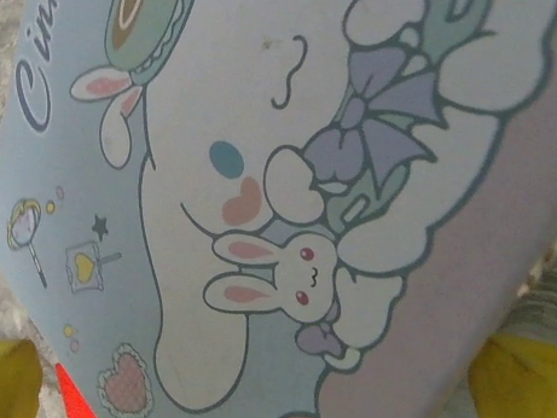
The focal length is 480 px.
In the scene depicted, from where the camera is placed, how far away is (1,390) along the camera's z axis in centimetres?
7.9

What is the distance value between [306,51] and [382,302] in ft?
0.132

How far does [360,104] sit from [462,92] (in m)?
0.014

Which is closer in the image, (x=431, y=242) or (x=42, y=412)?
(x=431, y=242)

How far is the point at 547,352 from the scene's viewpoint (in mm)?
86

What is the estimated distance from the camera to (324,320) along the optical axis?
79 millimetres

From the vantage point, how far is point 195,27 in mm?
85

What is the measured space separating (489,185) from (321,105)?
0.026 m

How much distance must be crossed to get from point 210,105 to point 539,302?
0.093m

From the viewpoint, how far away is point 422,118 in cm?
6.5

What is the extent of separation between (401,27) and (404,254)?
0.032 metres

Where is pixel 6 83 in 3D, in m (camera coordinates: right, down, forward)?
(-0.173, -0.079, 0.282)

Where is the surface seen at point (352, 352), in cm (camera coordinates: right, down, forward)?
(1.2, 2.3, 7.8)

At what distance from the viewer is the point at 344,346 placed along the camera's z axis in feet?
0.255

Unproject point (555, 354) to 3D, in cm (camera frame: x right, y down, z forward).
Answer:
(4.6, 2.4, 8.5)

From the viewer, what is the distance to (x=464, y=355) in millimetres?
72

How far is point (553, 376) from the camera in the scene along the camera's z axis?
0.077m

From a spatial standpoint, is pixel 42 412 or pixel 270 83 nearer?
pixel 270 83

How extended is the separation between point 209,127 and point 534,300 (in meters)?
0.091

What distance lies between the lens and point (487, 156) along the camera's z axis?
0.205 feet
